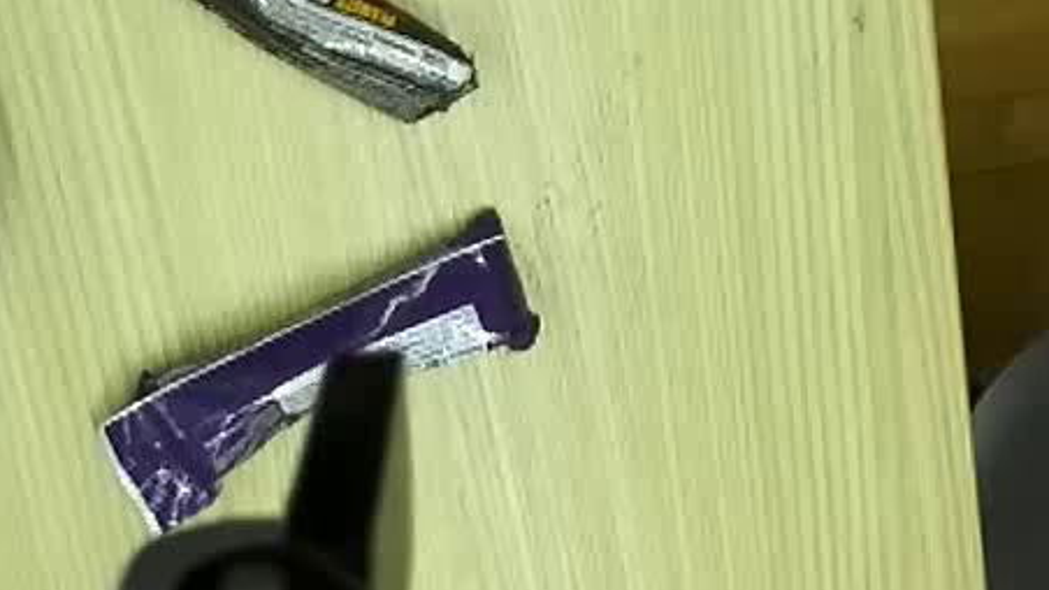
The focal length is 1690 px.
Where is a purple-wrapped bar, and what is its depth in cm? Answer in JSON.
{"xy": [432, 314], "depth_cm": 55.4}
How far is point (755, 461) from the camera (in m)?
0.622
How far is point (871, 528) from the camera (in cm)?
64.1
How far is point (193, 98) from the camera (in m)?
0.539
